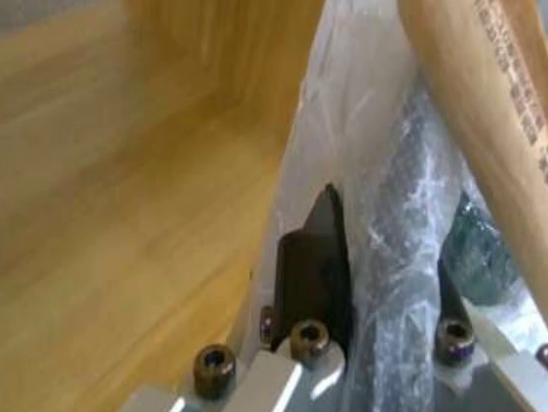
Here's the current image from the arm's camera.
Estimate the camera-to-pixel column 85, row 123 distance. 51.2 cm
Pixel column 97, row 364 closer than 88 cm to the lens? yes
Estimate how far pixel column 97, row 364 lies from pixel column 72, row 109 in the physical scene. 24.0 cm
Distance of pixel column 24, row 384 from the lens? 34.5 cm
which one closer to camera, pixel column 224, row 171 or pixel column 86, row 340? pixel column 86, row 340
